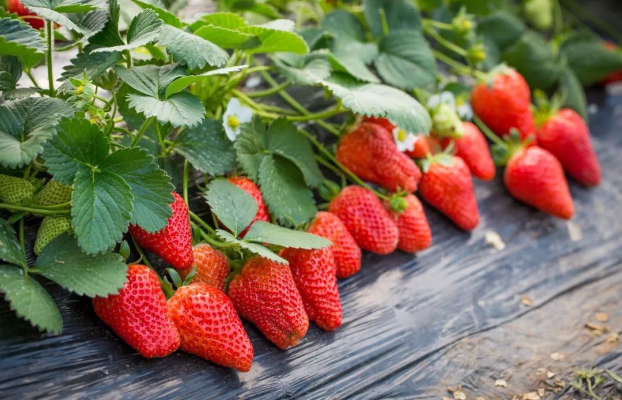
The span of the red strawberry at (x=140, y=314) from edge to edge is 0.03 meters.
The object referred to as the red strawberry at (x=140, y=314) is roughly 0.05 meters long.
